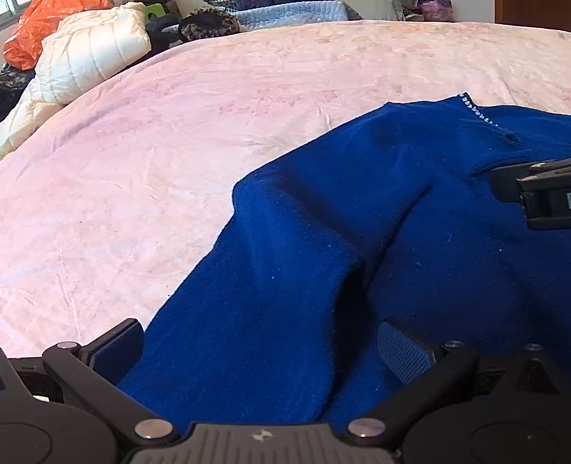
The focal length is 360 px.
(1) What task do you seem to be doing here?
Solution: I seem to be handling or folding a blue garment laid out on a bed.
(2) From the camera's viewpoint, is pixel <154, 133> closer in than pixel <28, 145>? Return a boolean.
Solution: True
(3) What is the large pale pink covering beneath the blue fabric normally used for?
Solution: It is normally used to cover a bed.
(4) How far back is the pink bedspread seen at <168, 145> relative to pixel <279, 313>, as seen by the camera (centimetres)?
Solution: About 17.9 centimetres.
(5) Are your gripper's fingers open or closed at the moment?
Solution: Open
(6) What depth would a depth sensor at the camera report for pixel <203, 395> (centimetres)?
Solution: About 17.1 centimetres.
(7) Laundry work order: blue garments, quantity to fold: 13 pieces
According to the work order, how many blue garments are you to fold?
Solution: 13 pieces
